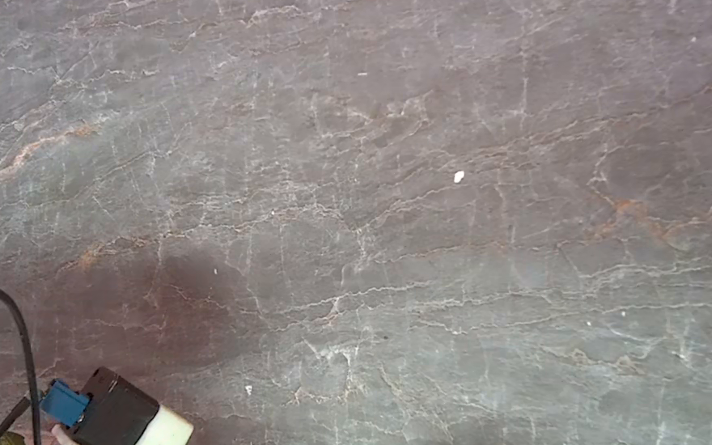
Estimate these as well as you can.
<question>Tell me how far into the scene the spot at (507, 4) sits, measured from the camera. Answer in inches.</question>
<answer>14.9 inches</answer>
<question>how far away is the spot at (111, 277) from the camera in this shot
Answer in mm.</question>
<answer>390 millimeters</answer>
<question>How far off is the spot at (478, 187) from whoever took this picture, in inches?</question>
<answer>13.5 inches</answer>
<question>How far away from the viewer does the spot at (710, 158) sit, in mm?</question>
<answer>316 millimeters</answer>
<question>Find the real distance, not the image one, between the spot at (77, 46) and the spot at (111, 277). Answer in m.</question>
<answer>0.195 meters</answer>
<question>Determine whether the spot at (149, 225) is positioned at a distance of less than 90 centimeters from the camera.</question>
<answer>yes</answer>
